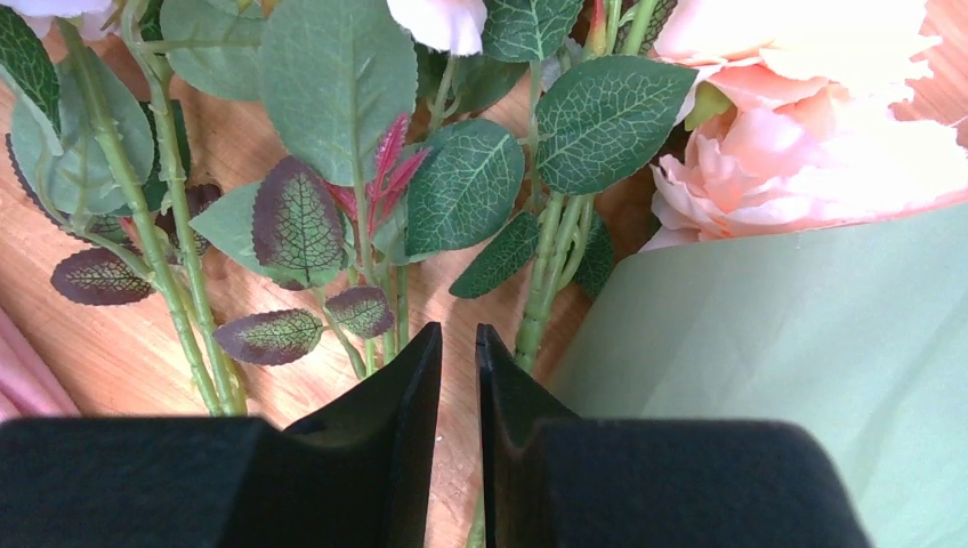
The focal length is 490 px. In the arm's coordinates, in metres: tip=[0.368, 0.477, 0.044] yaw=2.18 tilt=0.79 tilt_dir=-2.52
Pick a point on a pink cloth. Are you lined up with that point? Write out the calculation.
Pink cloth: at (34, 396)
Going straight down, the gripper lands at: (462, 327)
Gap right in the image ≈ -0.136 m
Gap up in the image ≈ -0.021 m
Image right, in the arm's axes = (cos(yaw), sin(yaw)) = (cos(2.18), sin(2.18)) = (-0.572, 0.820)
Image up, in the arm's axes = (-sin(yaw), cos(yaw)) = (-0.820, -0.572)
Move = gap right * image right + gap up * image up = -0.136 * (-0.572, 0.820) + (-0.021) * (-0.820, -0.572) = (0.095, -0.100) m
Target = tip + move = (0.368, 0.477) + (0.095, -0.100) = (0.463, 0.377) m
Distance to move = sqrt(0.095^2 + (-0.100)^2) = 0.138 m
Lined up (within 0.02 m)? 0.138 >= 0.02, so no
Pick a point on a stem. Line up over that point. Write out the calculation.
Stem: at (105, 131)
Going straight down, the gripper lands at: (462, 327)
Gap right in the image ≈ -0.094 m
Gap up in the image ≈ 0.059 m
Image right, in the arm's axes = (cos(yaw), sin(yaw)) = (cos(2.18), sin(2.18)) = (-0.572, 0.820)
Image up, in the arm's axes = (-sin(yaw), cos(yaw)) = (-0.820, -0.572)
Move = gap right * image right + gap up * image up = -0.094 * (-0.572, 0.820) + 0.059 * (-0.820, -0.572) = (0.005, -0.111) m
Target = tip + move = (0.368, 0.477) + (0.005, -0.111) = (0.373, 0.366) m
Distance to move = sqrt(0.005^2 + (-0.111)^2) = 0.111 m
Lined up before moving (within 0.02 m)? 0.111 >= 0.02, so no
